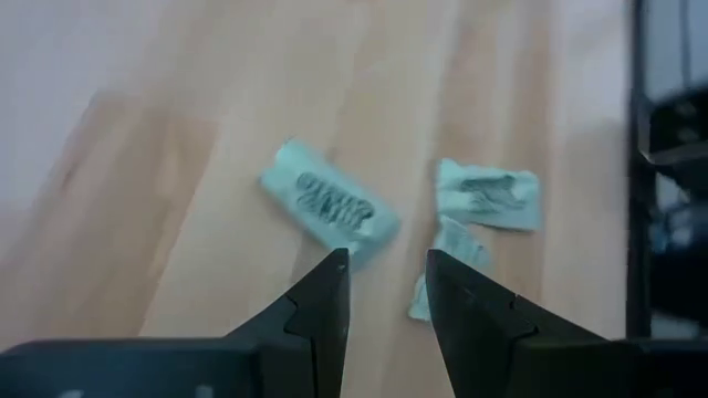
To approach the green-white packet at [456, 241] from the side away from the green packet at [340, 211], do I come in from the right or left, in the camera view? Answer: right
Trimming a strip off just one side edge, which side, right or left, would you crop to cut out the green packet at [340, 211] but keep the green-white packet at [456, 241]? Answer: left
